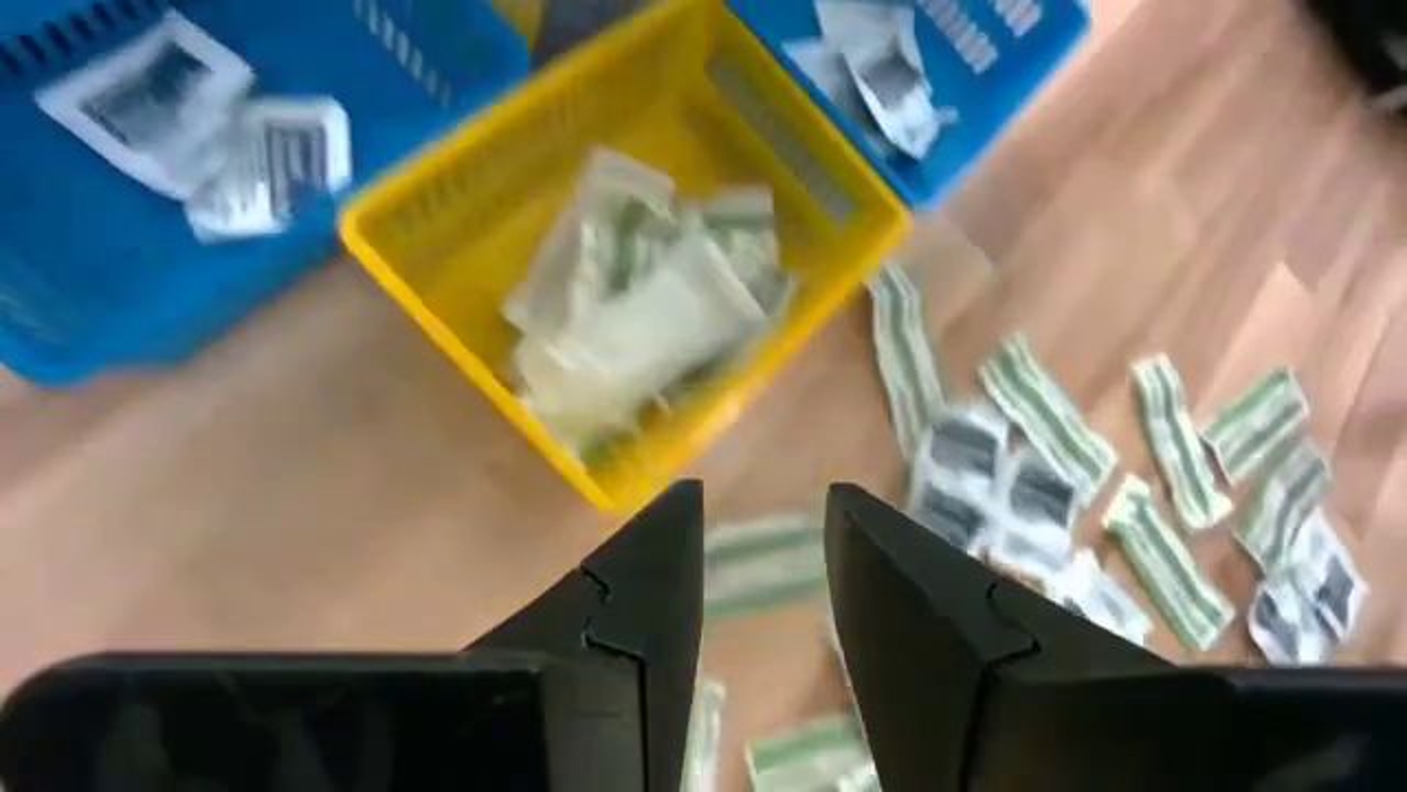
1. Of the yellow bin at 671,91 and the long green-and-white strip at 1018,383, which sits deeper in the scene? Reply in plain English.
It's the long green-and-white strip.
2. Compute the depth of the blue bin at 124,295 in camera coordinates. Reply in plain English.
That's 211mm.
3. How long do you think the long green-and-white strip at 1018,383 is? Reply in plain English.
Maybe 83mm.
